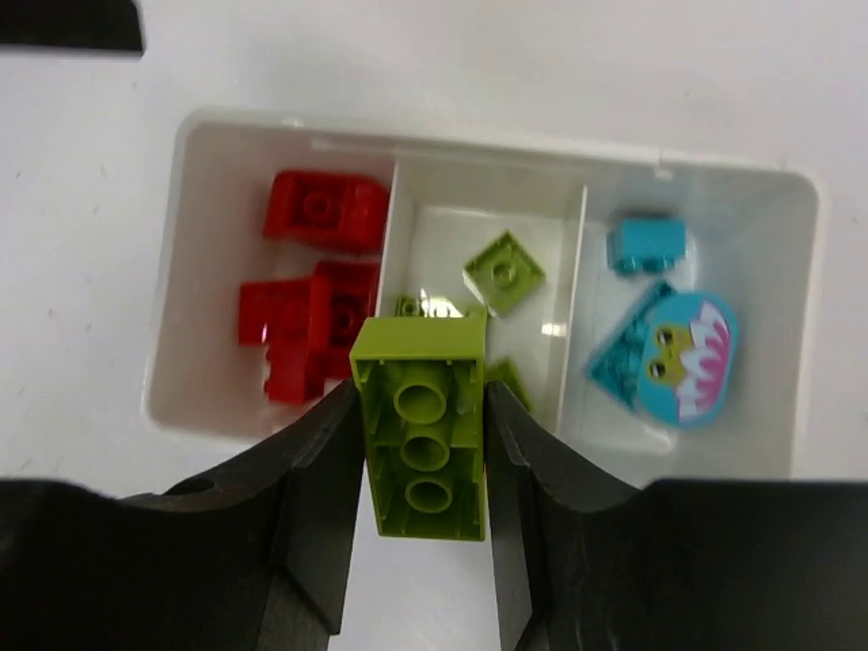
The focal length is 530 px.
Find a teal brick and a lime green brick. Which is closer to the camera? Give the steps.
Teal brick: at (647, 243), depth ≈ 26.5 cm
Lime green brick: at (425, 448), depth ≈ 14.1 cm
Depths: 14.1 < 26.5
Closer: lime green brick
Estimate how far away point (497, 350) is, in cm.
29.7
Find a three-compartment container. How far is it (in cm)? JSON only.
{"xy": [170, 297], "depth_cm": 22.3}
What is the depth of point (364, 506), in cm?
30.3
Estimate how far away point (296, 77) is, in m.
0.32
